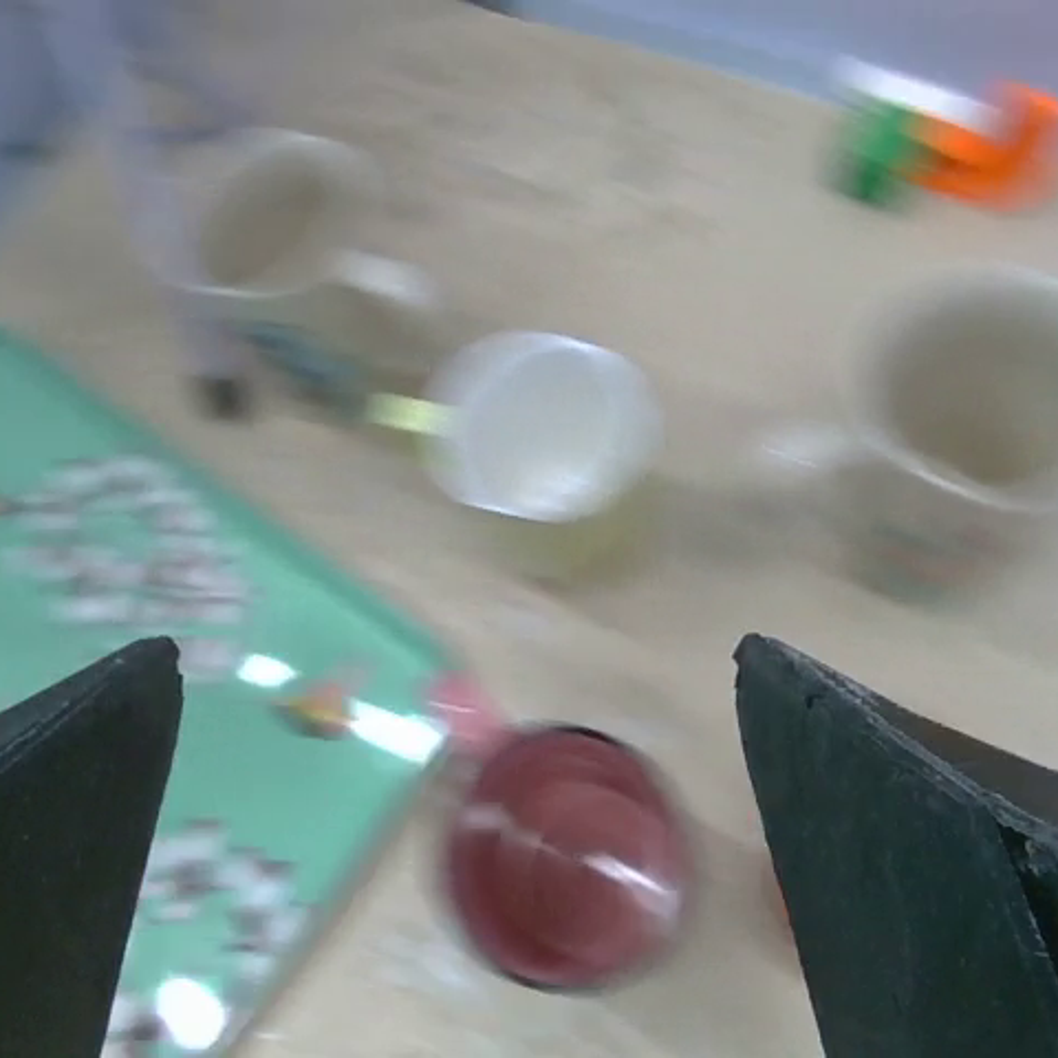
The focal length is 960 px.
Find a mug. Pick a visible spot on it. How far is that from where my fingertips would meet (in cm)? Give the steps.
Where the fingertips would meet: at (452, 711), depth: about 14.8 cm
Mug: at (995, 430), depth: about 38.3 cm
Ahead = object depth - fingertip depth = 38.3 - 14.8 = 23.5 cm
Right of the fingertips: about 21.6 cm
Down from the fingertips: about -7.1 cm
Distance = sqrt(ahead^2 + right^2 + down^2) = sqrt(23.5^2 + 21.6^2 + (-7.1)^2) = 32.7 cm
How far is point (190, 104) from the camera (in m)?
0.713
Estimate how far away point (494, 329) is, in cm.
56.4
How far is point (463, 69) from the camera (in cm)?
65.9
